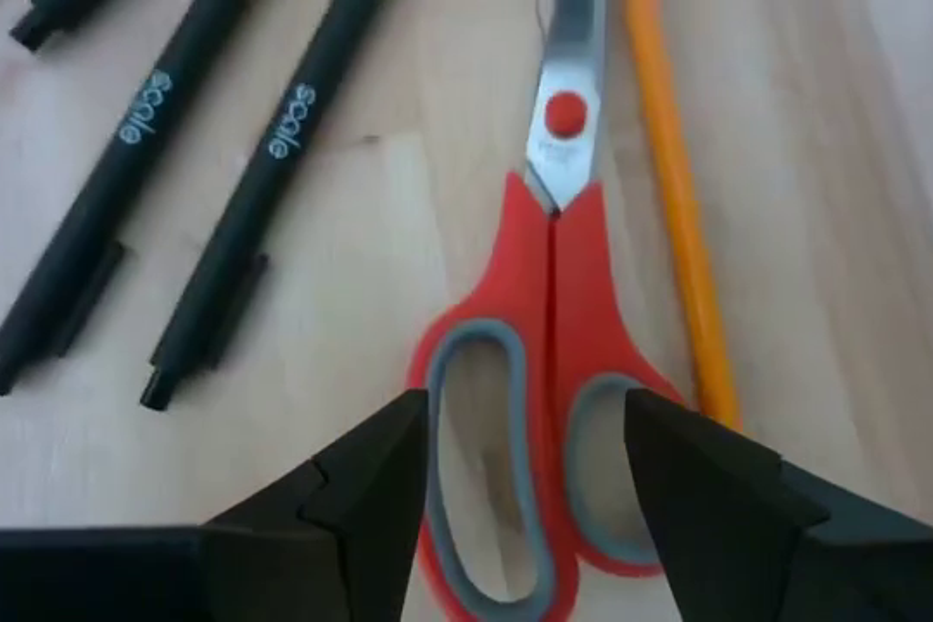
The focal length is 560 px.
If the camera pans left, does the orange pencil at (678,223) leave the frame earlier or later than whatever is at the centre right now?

earlier

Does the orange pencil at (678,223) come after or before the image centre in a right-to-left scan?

before

